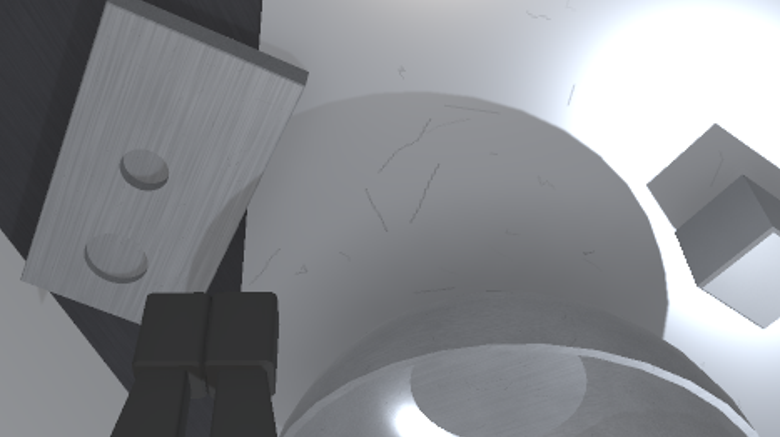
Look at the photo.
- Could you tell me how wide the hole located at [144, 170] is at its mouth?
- 18 mm.
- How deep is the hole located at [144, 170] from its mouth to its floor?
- 5 mm.
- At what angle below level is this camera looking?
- 53 deg.
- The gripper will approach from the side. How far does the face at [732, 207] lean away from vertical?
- 0 deg.
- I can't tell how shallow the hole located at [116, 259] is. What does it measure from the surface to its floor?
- 3 mm.
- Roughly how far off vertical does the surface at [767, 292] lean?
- 90 deg.
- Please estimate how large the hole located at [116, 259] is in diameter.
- 25 mm.
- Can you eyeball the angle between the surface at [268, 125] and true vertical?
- 90 deg.
